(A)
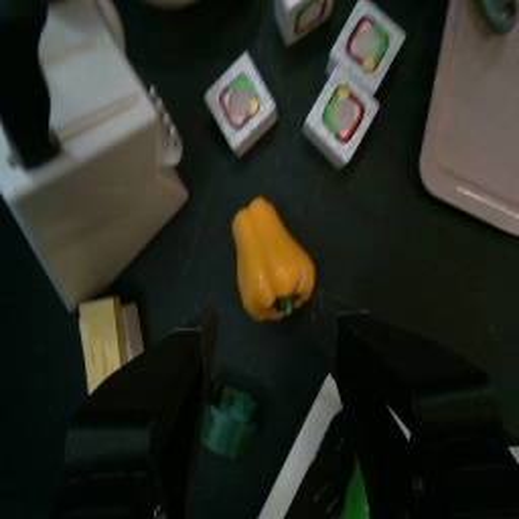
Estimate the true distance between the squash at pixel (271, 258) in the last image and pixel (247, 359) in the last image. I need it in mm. ~75 mm.
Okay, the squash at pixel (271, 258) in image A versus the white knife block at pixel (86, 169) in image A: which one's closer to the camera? The white knife block.
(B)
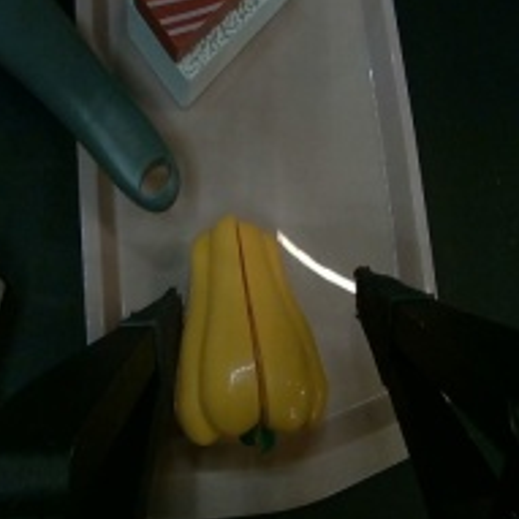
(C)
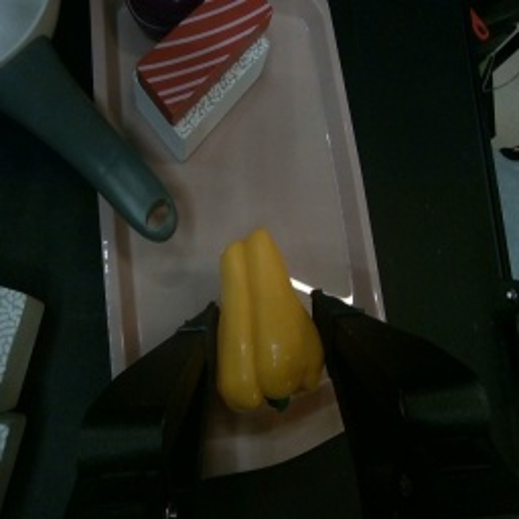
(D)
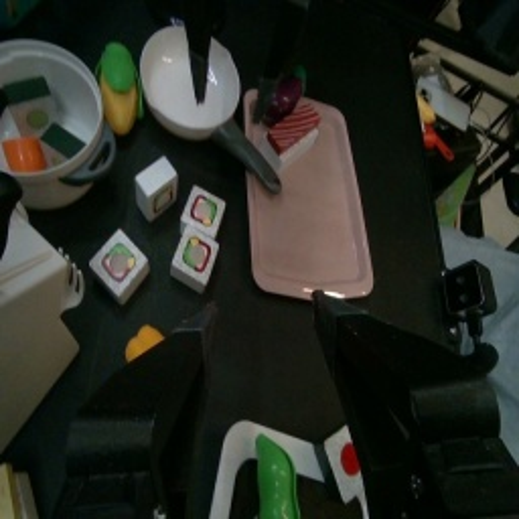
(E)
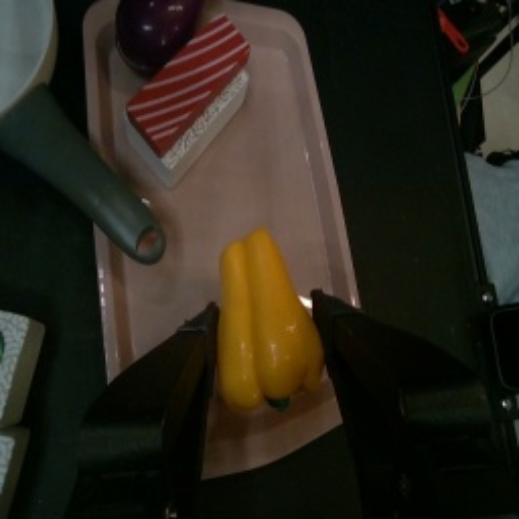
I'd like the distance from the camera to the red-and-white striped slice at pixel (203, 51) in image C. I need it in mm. ~157 mm.
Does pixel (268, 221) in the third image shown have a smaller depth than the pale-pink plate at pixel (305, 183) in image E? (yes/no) Yes.
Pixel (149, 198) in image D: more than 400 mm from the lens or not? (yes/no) No.
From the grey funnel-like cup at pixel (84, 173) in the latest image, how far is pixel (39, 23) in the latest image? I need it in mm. ~75 mm.
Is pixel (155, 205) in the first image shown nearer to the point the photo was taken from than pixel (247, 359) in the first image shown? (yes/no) Yes.
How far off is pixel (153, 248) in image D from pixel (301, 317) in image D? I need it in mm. ~160 mm.
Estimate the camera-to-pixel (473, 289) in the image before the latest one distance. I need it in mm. ~349 mm.
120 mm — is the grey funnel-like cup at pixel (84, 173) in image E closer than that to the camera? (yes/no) No.
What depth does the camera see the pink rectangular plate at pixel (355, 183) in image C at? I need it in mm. ~195 mm.
